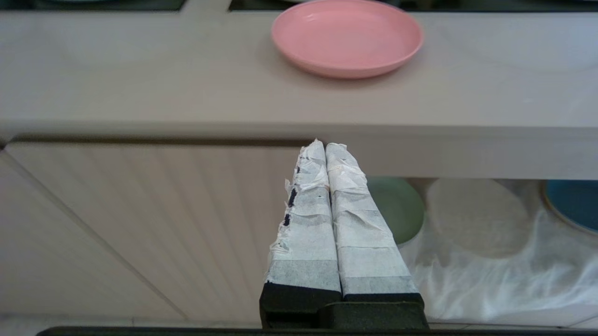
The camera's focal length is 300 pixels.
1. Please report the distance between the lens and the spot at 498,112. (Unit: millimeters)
315 millimeters
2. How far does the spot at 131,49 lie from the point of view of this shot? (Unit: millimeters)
410 millimeters
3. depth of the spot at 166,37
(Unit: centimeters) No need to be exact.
43 centimeters
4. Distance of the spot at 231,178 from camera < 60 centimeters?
yep
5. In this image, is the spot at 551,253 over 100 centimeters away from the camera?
nope
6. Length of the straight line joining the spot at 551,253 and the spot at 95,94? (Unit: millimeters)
886 millimeters
